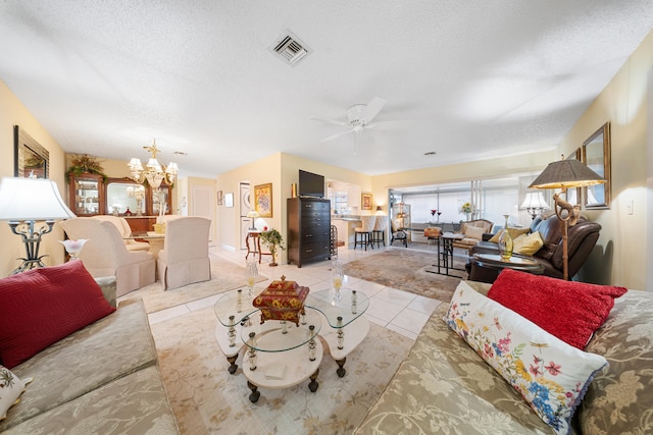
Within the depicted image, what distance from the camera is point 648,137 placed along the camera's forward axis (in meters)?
1.44

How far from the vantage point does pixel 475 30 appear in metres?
1.45

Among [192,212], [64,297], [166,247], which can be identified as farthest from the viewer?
[192,212]

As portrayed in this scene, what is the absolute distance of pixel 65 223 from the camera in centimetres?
248

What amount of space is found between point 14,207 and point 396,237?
6852 mm

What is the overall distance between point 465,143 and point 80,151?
7.68 m

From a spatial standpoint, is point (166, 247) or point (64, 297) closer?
point (64, 297)

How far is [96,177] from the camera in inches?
175

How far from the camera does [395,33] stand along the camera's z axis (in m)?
1.47

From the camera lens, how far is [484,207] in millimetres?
6988

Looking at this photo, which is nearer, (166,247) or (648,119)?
(648,119)

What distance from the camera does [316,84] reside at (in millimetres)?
2041

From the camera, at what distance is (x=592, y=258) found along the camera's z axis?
91.0 inches

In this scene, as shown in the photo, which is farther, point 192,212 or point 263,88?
point 192,212

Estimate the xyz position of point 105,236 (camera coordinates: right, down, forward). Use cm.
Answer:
(-292, 26, 265)

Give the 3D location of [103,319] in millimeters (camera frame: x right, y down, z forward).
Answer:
(-1448, 663, 1303)

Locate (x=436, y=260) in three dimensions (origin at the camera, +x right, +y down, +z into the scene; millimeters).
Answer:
(2529, 988, 4625)

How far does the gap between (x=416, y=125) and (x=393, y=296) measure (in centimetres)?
254

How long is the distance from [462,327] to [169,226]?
3.50 m

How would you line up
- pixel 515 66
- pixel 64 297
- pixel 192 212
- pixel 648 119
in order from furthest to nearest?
pixel 192 212, pixel 515 66, pixel 648 119, pixel 64 297

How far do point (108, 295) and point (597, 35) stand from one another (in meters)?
4.08

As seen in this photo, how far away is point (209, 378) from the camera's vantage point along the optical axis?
139 centimetres

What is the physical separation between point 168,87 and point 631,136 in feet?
13.9
